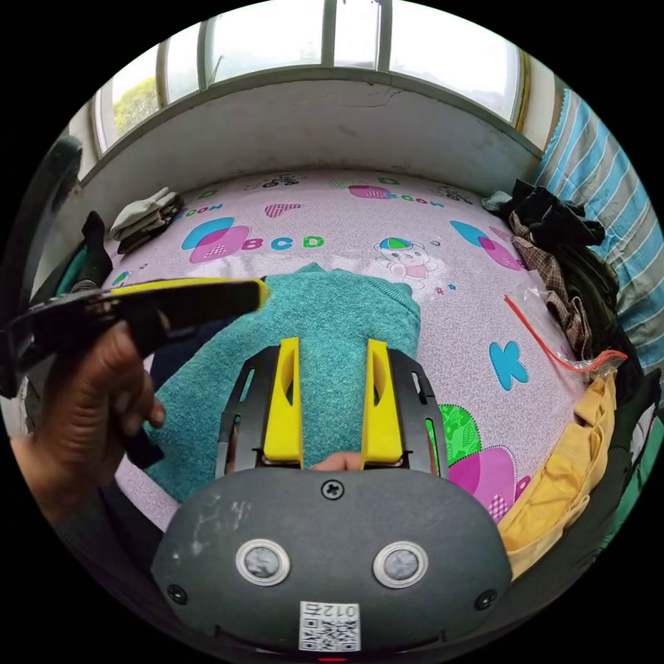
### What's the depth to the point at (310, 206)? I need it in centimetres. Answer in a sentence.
I'd estimate 45.4 cm.

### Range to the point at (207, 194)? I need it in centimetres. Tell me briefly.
Close to 58.1 cm.

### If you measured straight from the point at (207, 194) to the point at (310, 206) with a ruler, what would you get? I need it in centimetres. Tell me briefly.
approx 55.7 cm

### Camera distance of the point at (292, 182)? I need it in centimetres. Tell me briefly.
Around 56.8 cm.

